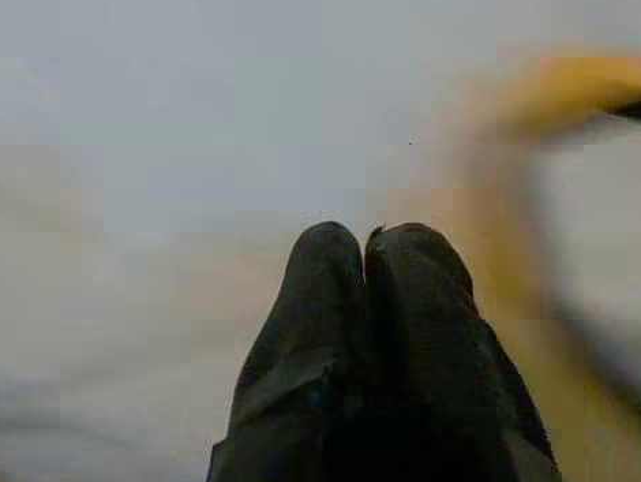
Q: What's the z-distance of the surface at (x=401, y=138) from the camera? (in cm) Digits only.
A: 13.4
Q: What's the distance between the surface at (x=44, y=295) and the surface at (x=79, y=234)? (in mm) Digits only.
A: 17
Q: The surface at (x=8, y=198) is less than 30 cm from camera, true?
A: yes
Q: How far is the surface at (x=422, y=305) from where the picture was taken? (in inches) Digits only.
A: 2.8
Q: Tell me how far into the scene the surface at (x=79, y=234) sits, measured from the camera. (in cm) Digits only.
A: 13.8
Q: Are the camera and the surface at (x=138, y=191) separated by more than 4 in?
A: yes
